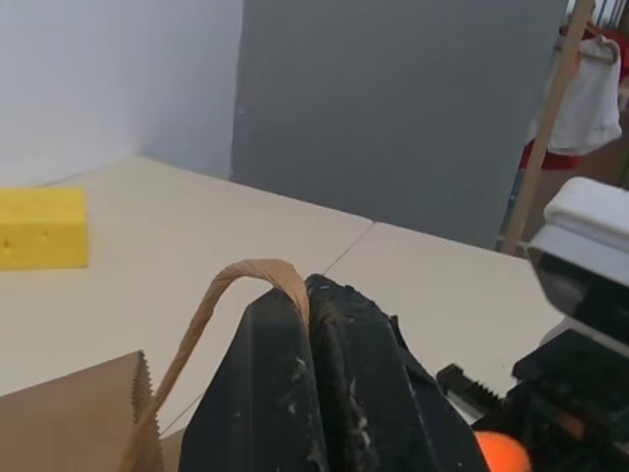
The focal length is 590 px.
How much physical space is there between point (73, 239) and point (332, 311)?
50.7 cm

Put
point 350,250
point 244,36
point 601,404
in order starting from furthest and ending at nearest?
point 244,36
point 350,250
point 601,404

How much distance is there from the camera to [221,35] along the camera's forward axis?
0.958 metres

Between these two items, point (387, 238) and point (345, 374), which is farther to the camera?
point (387, 238)

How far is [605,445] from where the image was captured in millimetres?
169

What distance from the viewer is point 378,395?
0.064 m

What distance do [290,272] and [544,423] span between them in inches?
4.89

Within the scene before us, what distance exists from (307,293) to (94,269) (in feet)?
1.656

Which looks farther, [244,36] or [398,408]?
[244,36]

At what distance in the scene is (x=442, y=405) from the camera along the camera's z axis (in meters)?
0.067

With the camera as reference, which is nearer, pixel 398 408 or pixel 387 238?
pixel 398 408

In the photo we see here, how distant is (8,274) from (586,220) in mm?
501

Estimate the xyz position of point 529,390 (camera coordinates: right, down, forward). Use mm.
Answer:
(65, 48, 185)

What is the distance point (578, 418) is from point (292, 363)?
0.448 ft

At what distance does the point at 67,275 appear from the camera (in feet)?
1.734

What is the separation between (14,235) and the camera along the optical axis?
51.0 cm

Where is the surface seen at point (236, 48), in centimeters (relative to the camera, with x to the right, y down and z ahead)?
(-13.2, -31.7, 100.5)

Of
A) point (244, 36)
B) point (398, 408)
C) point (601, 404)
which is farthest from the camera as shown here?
point (244, 36)

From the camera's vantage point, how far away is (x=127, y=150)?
850 millimetres

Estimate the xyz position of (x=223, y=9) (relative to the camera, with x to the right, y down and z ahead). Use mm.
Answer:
(-146, -360, 944)

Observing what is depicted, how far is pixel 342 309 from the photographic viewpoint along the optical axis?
7.9cm

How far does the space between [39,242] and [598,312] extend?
0.484 m

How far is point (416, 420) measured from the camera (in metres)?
0.062
